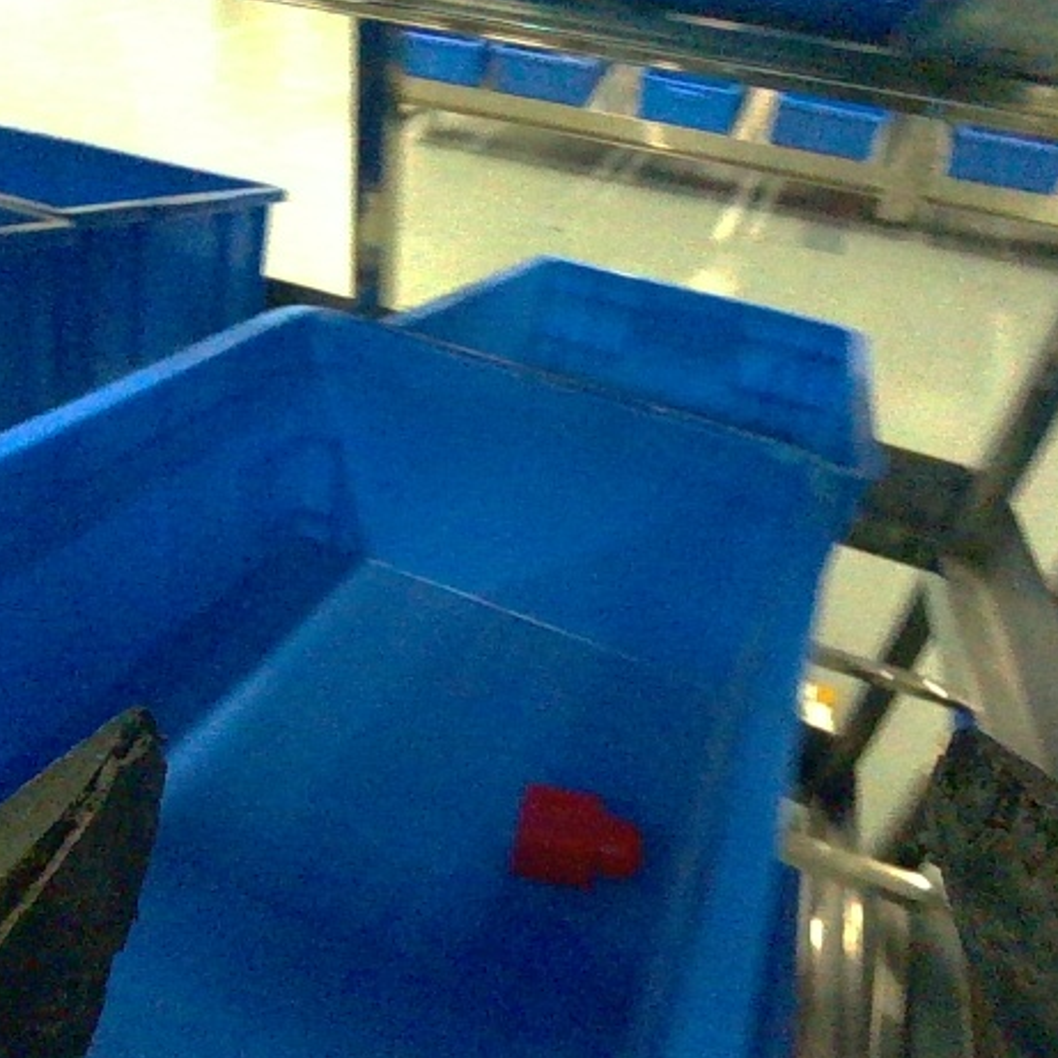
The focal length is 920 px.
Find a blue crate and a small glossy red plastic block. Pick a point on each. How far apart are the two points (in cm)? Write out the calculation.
Blue crate: at (407, 579), depth ~ 60.8 cm
Small glossy red plastic block: at (574, 843), depth ~ 41.5 cm
Difference across the image ~ 14.1 cm
Depth difference = 60.8 - 41.5 = 19.3 cm
Total distance = sqrt(difference across the image**2 + depth difference**2) = sqrt(14.1**2 + 19.3**2) = 23.9 cm
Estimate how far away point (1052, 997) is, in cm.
8.4
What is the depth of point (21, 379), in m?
0.73
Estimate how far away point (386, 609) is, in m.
0.58
